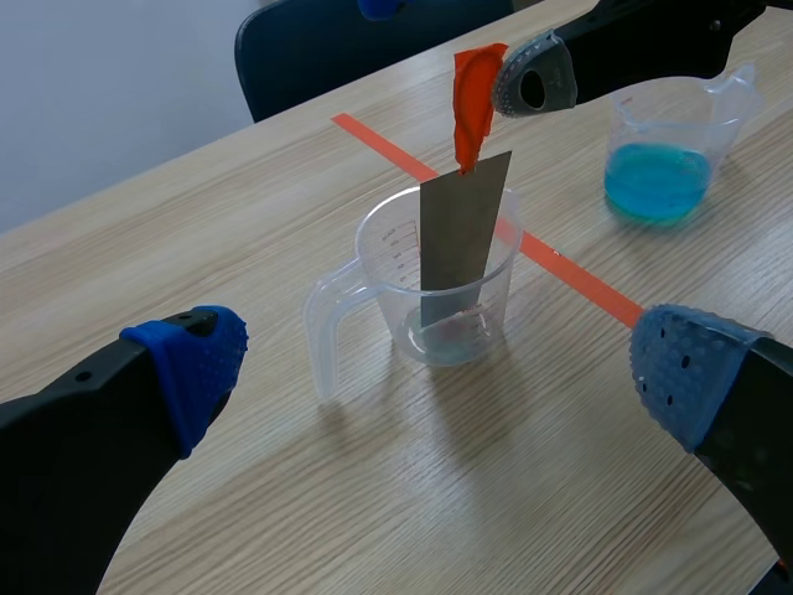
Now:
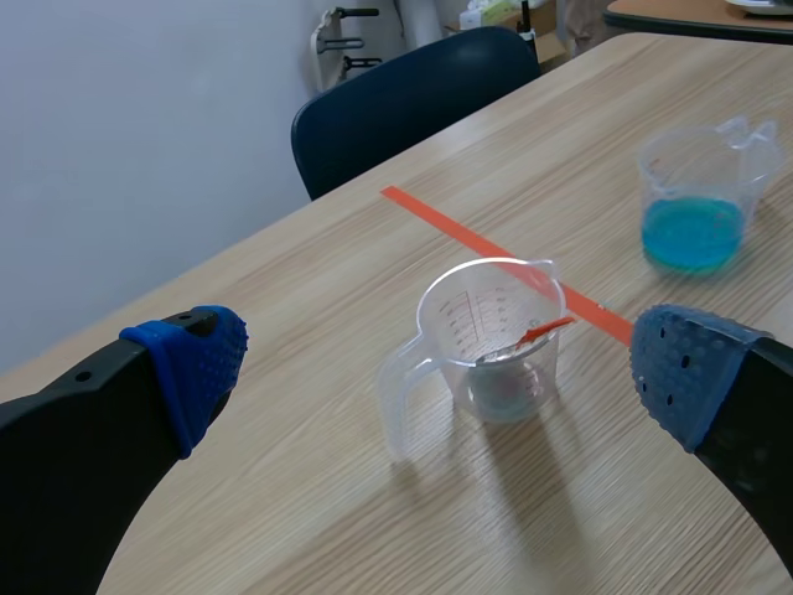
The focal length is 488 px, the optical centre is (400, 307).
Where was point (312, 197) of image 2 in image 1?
[255, 119]
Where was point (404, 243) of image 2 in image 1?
[352, 174]
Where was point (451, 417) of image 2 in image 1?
[388, 358]
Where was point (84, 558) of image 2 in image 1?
on the gripper
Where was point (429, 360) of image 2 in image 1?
[365, 287]
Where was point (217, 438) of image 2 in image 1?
hidden
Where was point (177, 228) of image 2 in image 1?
[104, 149]
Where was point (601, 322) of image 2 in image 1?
[556, 268]
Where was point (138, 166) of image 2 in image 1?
[55, 70]
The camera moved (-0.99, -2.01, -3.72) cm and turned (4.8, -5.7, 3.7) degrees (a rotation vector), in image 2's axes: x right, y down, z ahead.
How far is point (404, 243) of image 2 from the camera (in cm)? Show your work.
Match in image 1: (352, 174)
Lens distortion: small
Corrected for the turn = (352, 174) rotated by (-4.8, 5.7, -3.7) degrees = (394, 219)
Shift in y = 219 − 243 = -24 px
Pixels from centre = 219 − 307 = -88 px
Depth = (focal length × move down − pixels from centre × move ahead) ÷ shift = (488 × (-2.01) − (-88) × (-3.72)) ÷ (-24) = (-980.88 − 327.36) ÷ (-24) = -1308.24 ÷ (-24) = 54.5 cm
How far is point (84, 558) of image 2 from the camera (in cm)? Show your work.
Match in image 1: it moves with the camera, so can't triangulate
Depth ≈ 7.5 cm
